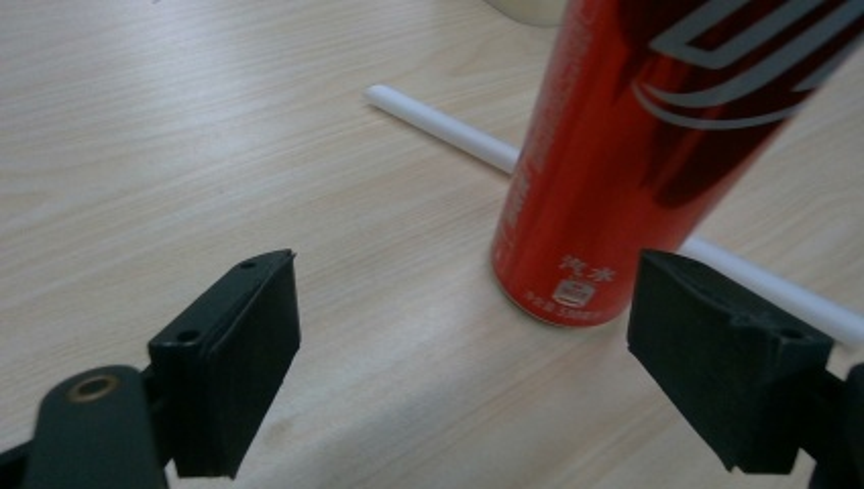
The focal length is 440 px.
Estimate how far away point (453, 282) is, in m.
0.170
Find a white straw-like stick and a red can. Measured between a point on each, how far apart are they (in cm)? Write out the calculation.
White straw-like stick: pixel (812, 308), depth: about 17.0 cm
Red can: pixel (679, 80), depth: about 8.5 cm
Offset across the image: about 11.4 cm
Depth offset = 17.0 - 8.5 = 8.5 cm
Straight-line distance = sqrt(offset across the image^2 + depth offset^2) = sqrt(11.4^2 + 8.5^2) = 14.2 cm
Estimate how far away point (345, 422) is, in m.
0.136
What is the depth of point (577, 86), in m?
0.101
